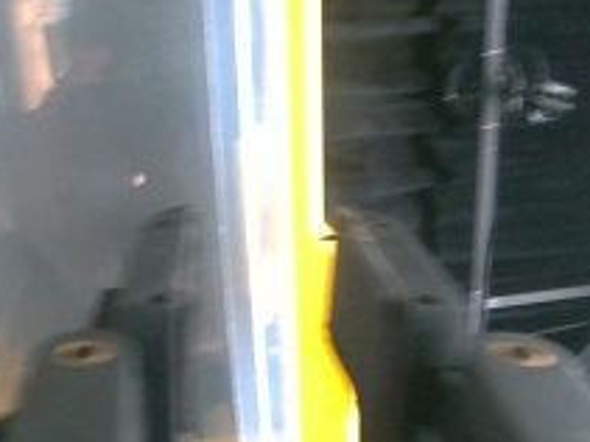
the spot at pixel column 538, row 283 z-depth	2.34 m
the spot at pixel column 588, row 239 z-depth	2.34 m
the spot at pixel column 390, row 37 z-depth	1.96 m
